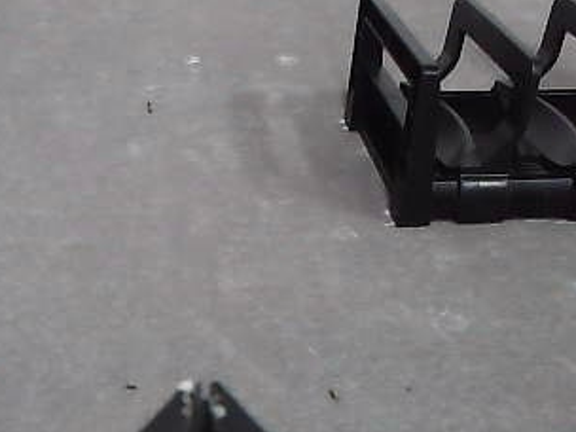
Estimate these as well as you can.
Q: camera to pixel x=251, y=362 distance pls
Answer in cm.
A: Approximately 31.8 cm
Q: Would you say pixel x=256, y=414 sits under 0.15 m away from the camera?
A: No
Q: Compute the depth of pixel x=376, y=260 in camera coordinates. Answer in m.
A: Approximately 0.381 m
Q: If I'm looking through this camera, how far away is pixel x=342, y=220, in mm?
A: Approximately 407 mm
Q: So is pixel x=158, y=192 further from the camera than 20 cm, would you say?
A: Yes
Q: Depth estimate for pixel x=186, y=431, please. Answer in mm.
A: Approximately 110 mm
